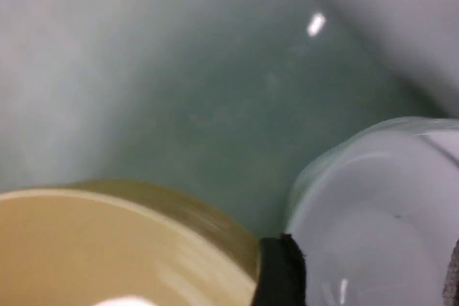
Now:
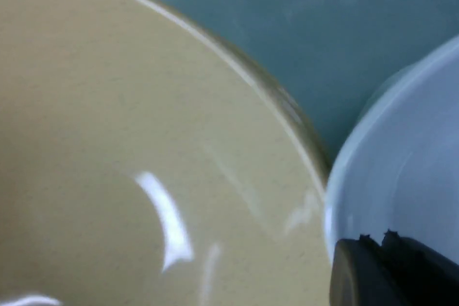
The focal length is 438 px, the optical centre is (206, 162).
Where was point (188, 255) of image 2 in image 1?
out of view
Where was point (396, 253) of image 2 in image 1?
on the gripper
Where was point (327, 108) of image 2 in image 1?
[254, 207]
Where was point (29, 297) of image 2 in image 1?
out of view
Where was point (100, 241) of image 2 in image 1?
out of view
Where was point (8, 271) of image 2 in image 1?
out of view
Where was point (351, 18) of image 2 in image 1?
[248, 138]
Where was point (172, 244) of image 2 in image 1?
out of view
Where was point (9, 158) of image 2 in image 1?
out of view
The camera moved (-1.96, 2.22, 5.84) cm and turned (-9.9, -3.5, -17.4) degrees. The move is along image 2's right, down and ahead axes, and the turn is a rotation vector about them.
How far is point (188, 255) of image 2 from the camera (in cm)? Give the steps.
In image 1: out of view, so can't triangulate
Estimated depth: about 21.7 cm
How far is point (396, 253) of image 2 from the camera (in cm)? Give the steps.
In image 1: it moves with the camera, so can't triangulate
Estimated depth: about 10.5 cm
